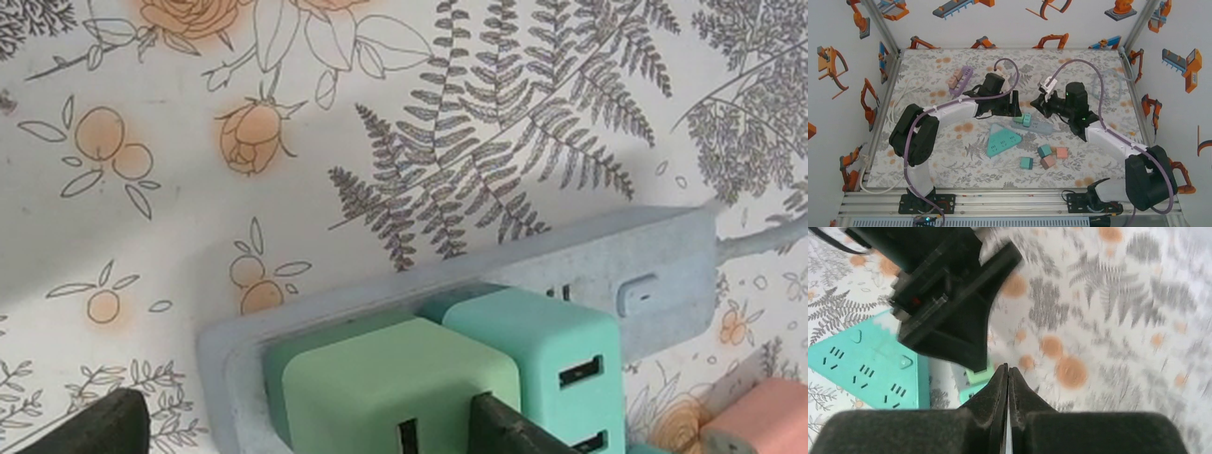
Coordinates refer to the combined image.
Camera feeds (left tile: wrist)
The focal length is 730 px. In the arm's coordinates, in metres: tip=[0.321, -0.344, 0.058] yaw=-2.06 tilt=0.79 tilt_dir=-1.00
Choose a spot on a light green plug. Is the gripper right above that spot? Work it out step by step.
Light green plug: at (351, 419)
Going straight down, the gripper lands at: (303, 407)
Error right in the picture ≈ 0.003 m
Error up in the picture ≈ 0.001 m
Picture right, in the arm's axes = (cos(yaw), sin(yaw)) = (cos(-2.06), sin(-2.06)) = (-0.470, -0.883)
Picture up, in the arm's axes = (-sin(yaw), cos(yaw)) = (0.883, -0.470)
Move = error right × picture right + error up × picture up = 0.003 × (-0.470, -0.883) + 0.001 × (0.883, -0.470) = (-0.001, -0.003) m
New position = tip + move = (0.321, -0.344) + (-0.001, -0.003) = (0.320, -0.347) m
Distance to move = √((-0.001)² + (-0.003)²) = 0.003 m
Lined up (within 0.02 m)? 0.003 < 0.02, so yes
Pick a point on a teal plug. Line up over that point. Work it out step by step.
Teal plug: at (547, 374)
Going straight down, the gripper lands at: (303, 407)
Error right in the picture ≈ 0.050 m
Error up in the picture ≈ 0.005 m
Picture right, in the arm's axes = (cos(yaw), sin(yaw)) = (cos(-2.06), sin(-2.06)) = (-0.470, -0.883)
Picture up, in the arm's axes = (-sin(yaw), cos(yaw)) = (0.883, -0.470)
Move = error right × picture right + error up × picture up = 0.050 × (-0.470, -0.883) + 0.005 × (0.883, -0.470) = (-0.019, -0.046) m
New position = tip + move = (0.321, -0.344) + (-0.019, -0.046) = (0.302, -0.390) m
Distance to move = √((-0.019)² + (-0.046)²) = 0.050 m
Already lined up (within 0.02 m)? 0.050 ≥ 0.02, so no
